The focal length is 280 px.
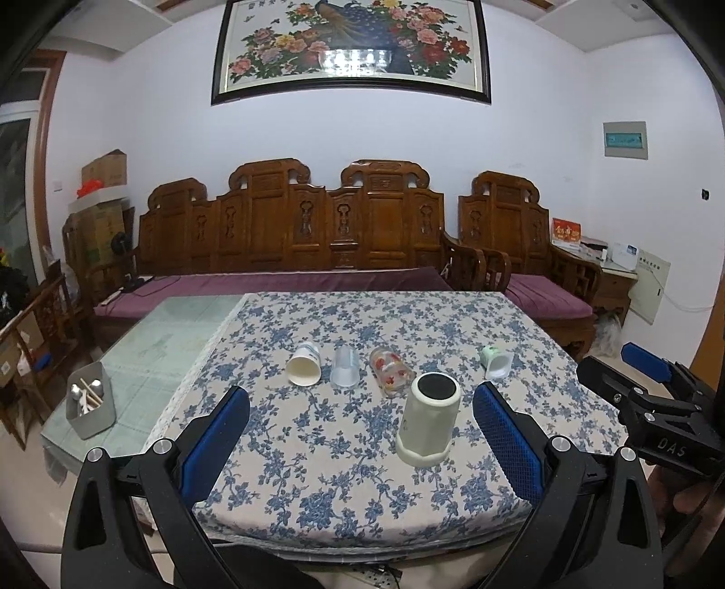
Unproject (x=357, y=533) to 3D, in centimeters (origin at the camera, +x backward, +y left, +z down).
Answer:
(-27.7, 0.6, 29.4)

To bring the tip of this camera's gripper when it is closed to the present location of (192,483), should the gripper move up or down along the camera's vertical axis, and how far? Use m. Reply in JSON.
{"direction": "down", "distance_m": 0.018}

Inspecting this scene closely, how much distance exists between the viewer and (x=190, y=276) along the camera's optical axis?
1538 millimetres

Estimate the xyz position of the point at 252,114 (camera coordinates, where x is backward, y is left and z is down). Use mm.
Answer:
(-1338, 690, -1212)

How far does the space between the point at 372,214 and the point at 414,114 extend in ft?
2.316

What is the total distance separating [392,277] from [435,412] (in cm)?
118.6

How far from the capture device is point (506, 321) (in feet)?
2.640

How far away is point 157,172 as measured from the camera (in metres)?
1.421

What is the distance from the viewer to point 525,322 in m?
0.793

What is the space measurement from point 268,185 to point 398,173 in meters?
0.788

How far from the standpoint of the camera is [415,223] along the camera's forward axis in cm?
157.5

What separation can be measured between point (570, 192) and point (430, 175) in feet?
3.695

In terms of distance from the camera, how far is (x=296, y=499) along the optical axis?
12.41 inches

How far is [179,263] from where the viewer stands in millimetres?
1577

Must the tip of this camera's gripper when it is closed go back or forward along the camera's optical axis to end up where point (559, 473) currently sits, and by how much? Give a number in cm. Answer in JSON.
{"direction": "back", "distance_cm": 7.7}

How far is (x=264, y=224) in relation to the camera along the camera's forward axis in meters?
1.557

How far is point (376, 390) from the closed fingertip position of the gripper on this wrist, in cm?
43.1

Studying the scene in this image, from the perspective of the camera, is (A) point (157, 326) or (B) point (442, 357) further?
(A) point (157, 326)

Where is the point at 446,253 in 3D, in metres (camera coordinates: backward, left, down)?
(-1.541, -0.485, -0.318)

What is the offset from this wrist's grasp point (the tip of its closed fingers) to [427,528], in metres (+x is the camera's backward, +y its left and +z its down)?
(-0.152, -0.088, 0.263)

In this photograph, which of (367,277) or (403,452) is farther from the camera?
(367,277)

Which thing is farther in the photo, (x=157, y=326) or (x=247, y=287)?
(x=247, y=287)

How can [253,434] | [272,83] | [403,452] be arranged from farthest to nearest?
[272,83] → [253,434] → [403,452]

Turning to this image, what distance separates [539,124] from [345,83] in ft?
4.447

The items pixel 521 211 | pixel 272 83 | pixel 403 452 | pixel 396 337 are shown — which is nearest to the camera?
pixel 403 452

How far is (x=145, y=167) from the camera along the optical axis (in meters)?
1.393

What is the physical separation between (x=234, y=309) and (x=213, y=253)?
0.968 m
